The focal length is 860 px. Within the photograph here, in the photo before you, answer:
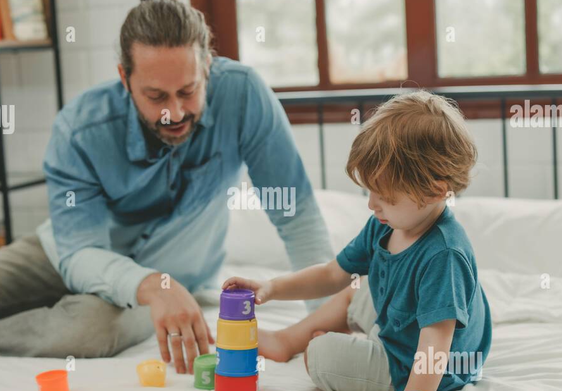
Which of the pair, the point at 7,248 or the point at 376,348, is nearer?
the point at 376,348

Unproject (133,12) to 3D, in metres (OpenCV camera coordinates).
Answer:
(-0.29, -0.36, 1.71)

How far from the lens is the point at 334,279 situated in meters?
1.57

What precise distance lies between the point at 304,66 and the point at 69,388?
161 centimetres

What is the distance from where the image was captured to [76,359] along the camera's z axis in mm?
1676

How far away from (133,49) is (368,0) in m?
1.22

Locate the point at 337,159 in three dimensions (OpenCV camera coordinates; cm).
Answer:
(17, -11, 271)

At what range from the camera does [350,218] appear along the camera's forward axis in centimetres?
225

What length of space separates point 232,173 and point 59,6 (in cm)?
130

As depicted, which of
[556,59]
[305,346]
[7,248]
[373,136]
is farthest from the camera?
[556,59]

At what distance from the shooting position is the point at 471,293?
4.39ft

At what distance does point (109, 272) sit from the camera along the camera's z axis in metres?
1.70

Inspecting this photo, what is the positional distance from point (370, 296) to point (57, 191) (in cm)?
70

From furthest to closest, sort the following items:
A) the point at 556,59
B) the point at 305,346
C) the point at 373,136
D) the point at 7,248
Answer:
the point at 556,59
the point at 7,248
the point at 305,346
the point at 373,136

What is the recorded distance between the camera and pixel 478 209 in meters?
2.18

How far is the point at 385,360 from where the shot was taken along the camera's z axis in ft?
4.57

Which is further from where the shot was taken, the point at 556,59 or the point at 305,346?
the point at 556,59

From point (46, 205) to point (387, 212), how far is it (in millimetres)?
1932

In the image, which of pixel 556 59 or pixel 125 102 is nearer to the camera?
pixel 125 102

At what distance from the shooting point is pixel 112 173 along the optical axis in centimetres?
181

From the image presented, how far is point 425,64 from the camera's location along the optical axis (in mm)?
2667

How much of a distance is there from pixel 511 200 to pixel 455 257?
998mm

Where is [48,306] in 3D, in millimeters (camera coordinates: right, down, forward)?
(-538, 257, 1977)
